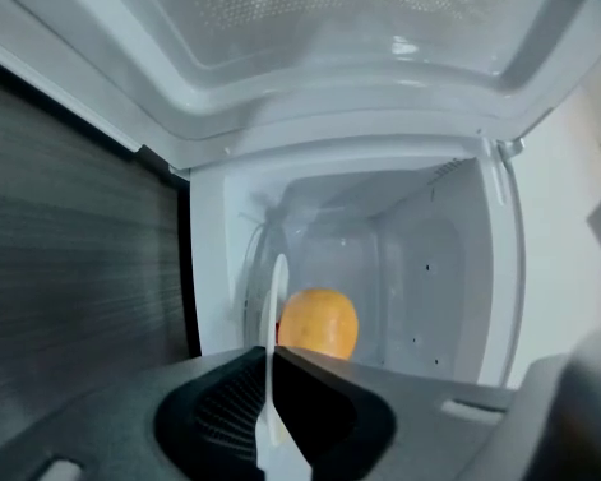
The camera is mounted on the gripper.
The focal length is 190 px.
What distance separates point (124, 217) from the camera? -> I'd estimate 8.6 centimetres.
Range to point (273, 146)? -> It's roughly 10.5 centimetres from the lens.
Please tell me the depth of point (315, 101) as seen from the camera. -> Roughly 7.9 centimetres.
